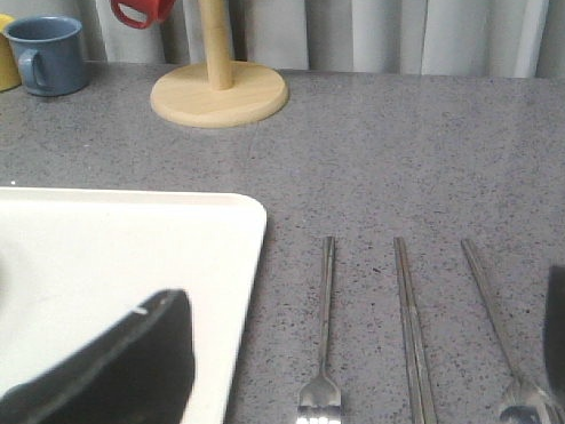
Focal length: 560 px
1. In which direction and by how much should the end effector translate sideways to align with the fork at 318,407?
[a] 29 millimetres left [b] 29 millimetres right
[a] 29 millimetres left
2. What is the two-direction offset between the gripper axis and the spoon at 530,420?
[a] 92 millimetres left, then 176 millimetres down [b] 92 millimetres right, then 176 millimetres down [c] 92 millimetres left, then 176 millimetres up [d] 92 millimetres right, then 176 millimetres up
[b] 92 millimetres right, then 176 millimetres down
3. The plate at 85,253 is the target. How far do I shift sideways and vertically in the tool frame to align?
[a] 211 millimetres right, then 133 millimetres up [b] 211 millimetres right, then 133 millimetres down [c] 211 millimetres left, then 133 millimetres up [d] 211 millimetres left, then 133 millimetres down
[d] 211 millimetres left, then 133 millimetres down
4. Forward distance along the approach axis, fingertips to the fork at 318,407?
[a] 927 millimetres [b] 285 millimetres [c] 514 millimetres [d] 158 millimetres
[d] 158 millimetres
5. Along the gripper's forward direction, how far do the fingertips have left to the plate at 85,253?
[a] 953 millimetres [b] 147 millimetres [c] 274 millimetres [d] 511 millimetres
[c] 274 millimetres
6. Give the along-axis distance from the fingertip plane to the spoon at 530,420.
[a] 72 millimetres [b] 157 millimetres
[b] 157 millimetres
